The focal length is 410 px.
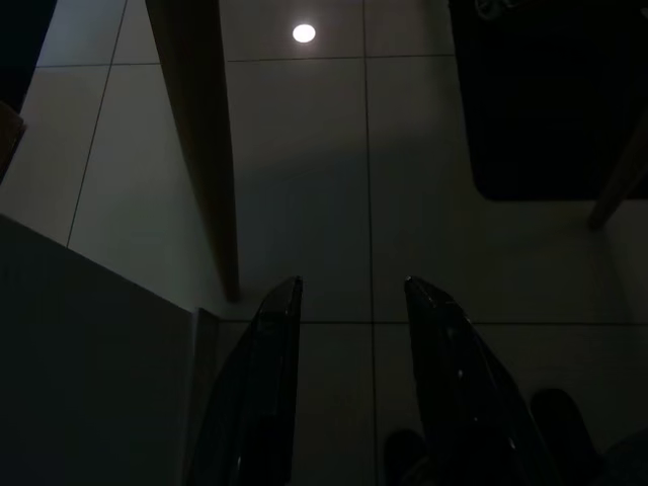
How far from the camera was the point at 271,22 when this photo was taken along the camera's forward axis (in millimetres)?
956

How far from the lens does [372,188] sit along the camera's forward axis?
80.2cm

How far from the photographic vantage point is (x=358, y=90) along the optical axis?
0.881 meters

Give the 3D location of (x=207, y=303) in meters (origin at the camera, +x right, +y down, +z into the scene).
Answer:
(-0.211, 0.104, 0.727)

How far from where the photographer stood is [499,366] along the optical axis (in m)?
0.079

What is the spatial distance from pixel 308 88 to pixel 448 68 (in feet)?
1.023

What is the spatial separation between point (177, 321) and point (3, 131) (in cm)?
65.1

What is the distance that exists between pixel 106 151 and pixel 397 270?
0.662 metres

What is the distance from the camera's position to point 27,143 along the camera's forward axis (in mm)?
881

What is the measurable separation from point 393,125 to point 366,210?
206 mm

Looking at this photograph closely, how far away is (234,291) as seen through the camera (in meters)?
0.696

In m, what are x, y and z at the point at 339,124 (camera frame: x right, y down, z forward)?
(0.032, -0.256, 0.856)

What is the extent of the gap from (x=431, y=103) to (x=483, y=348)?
2.843 feet

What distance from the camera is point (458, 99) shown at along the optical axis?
0.861 metres

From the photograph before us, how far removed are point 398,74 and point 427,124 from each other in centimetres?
14.1

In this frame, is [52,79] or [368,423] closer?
[368,423]

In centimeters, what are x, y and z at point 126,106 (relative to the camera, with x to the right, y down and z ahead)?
(-44.3, -31.0, 89.7)

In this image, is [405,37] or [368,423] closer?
[368,423]

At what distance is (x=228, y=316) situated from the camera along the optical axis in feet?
2.352

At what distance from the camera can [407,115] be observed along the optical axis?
85.5 centimetres
